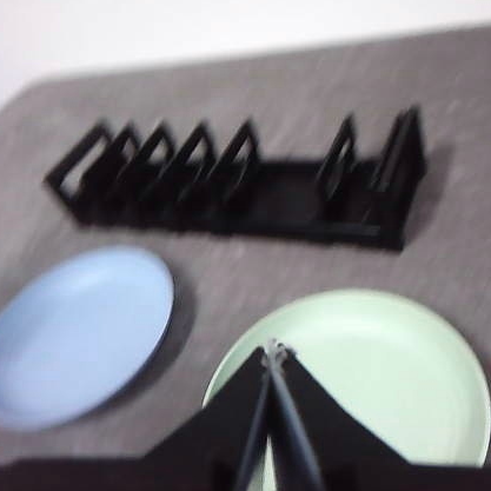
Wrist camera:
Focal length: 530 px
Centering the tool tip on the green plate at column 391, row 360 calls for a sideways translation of 8.8 cm to the right.
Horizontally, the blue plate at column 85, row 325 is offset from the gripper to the left.
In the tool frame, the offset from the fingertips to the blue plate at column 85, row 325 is 18.8 cm to the left, 18.2 cm down and 35.1 cm forward.
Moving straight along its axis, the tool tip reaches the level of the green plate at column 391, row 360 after 23.3 cm.
